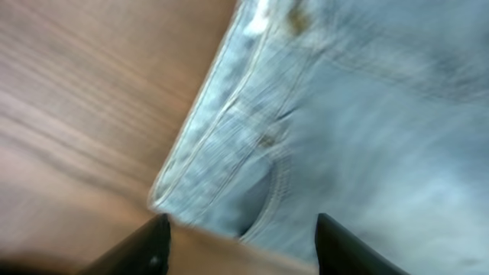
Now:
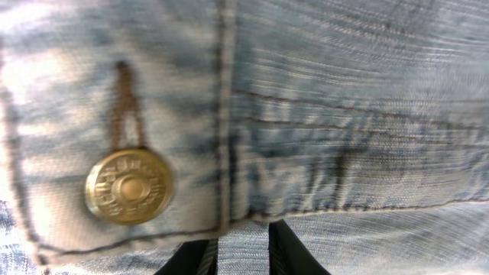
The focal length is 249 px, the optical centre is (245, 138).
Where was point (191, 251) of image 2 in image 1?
on the gripper
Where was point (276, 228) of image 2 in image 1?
on the gripper
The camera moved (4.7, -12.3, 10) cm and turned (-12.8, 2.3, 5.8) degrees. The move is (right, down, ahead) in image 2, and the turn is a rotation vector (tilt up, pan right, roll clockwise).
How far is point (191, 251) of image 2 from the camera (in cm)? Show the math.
Match in image 1: it moves with the camera, so can't triangulate
Depth: about 6.5 cm
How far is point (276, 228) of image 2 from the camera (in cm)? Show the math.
Match in image 1: it moves with the camera, so can't triangulate
Depth: about 7.9 cm
